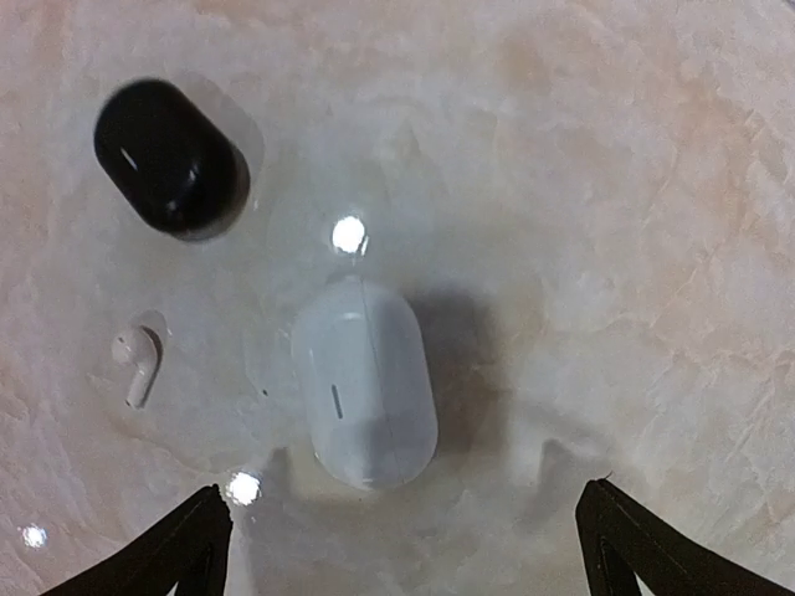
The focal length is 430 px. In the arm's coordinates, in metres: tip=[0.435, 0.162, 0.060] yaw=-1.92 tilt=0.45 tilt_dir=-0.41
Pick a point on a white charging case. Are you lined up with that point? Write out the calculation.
White charging case: pixel (357, 340)
Where the gripper would land: (399, 449)
Gap right in the image ≈ -0.013 m
Gap up in the image ≈ 0.039 m
Image right, in the arm's axes = (cos(yaw), sin(yaw)) = (cos(-1.92), sin(-1.92)) = (-0.342, -0.940)
Image up, in the arm's axes = (-sin(yaw), cos(yaw)) = (0.940, -0.342)
Move = gap right × image right + gap up × image up = -0.013 × (-0.342, -0.940) + 0.039 × (0.940, -0.342) = (0.041, -0.001) m
New position = tip + move = (0.435, 0.162) + (0.041, -0.001) = (0.476, 0.161) m
Length of the move = √(0.041² + (-0.001)²) = 0.041 m
Lined up (within 0.02 m)? 0.041 ≥ 0.02, so no
